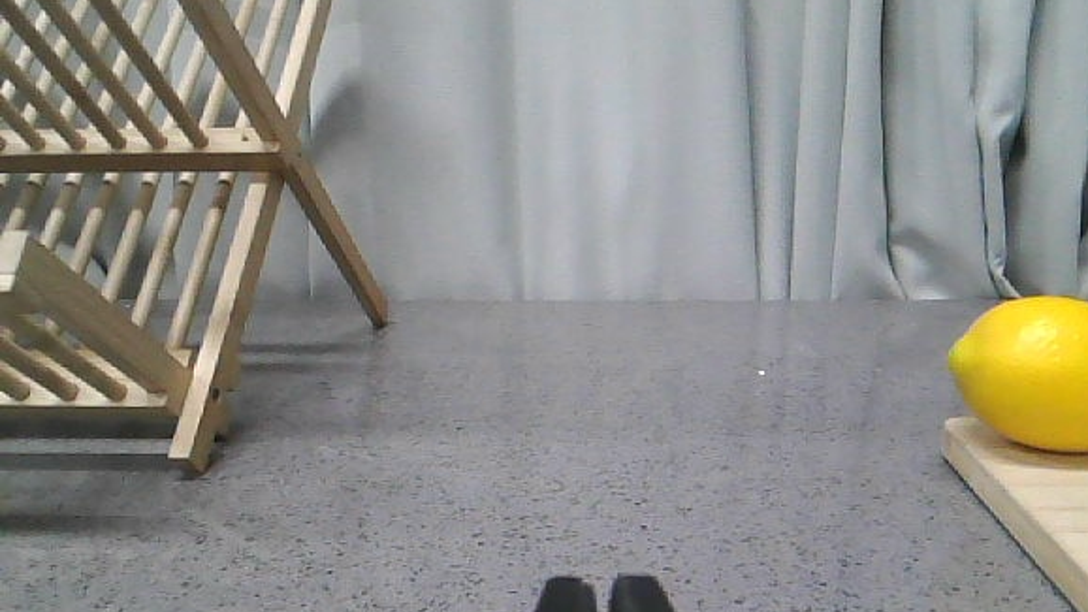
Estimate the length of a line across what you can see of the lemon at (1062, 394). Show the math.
True size ≈ 6.4 cm
Edges: (1062, 296), (1062, 452)
Size in the image = 452 - 296 = 156 px
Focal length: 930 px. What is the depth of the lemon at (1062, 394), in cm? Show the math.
Depth = focal length · true size / size in the image = 930 · 6.4 / 156 = 38.2 cm
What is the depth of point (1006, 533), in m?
0.37
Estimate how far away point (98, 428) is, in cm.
49.6
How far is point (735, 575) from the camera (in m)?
0.34
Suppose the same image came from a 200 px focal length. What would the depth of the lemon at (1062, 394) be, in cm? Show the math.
Depth = focal length · true size / size in the image = 200 · 6.4 / 156 = 8.2 cm
